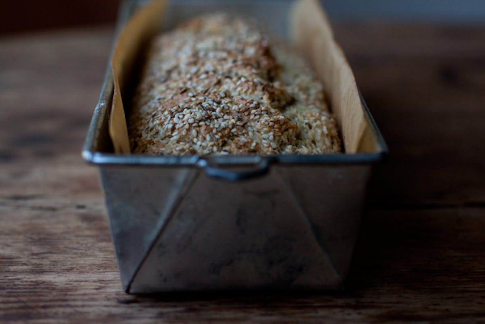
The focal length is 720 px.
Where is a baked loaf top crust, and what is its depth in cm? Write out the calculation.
Pixel: (228, 95)
Endpoints: (140, 83), (327, 109)
Span in the image = √((327 − 140)² + (109 − 83)²) = 189 px
Physical span ≈ 9.0 cm
Depth = focal length × physical span / span in the image = 720 × 9.0 / 189 = 34.3 cm
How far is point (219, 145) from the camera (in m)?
0.304
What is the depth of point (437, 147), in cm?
41.7
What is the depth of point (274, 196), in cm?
27.2
